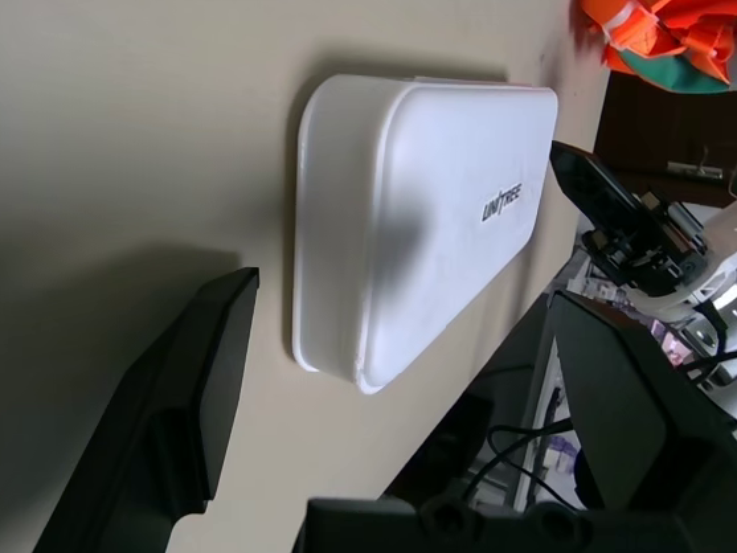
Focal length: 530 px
Compute the depth of the spot at x=228, y=347 in camera coordinates.
A: 17.6 centimeters B: 9.6 centimeters

B

distance from the spot at x=656, y=234 to the spot at x=293, y=221?
A: 27.7 centimeters B: 16.6 centimeters

A

what is distance of the spot at x=521, y=541 to the camera
A: 0.6 centimeters B: 1.3 centimeters C: 6.1 centimeters D: 2.8 centimeters

C

